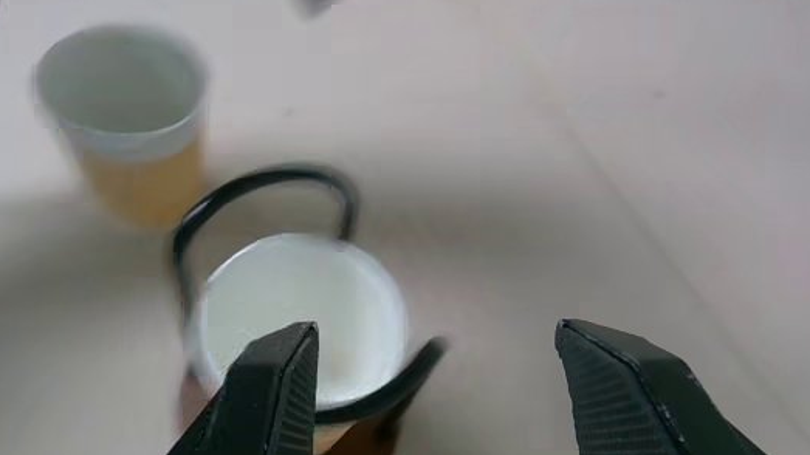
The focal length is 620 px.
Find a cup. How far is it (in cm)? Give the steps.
Position in the image: (121, 90)
Edge pixels: (88, 27), (192, 203)
Span in the image = sqrt((192 - 88)^2 + (203 - 27)^2) = 204 px
Actual span: about 9.3 cm
Distance from the camera = focal length * actual span / span in the image = 620 * 9.3 / 204 = 28.3 cm
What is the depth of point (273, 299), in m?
0.227
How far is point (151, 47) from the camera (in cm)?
29.4
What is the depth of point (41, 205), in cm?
32.7
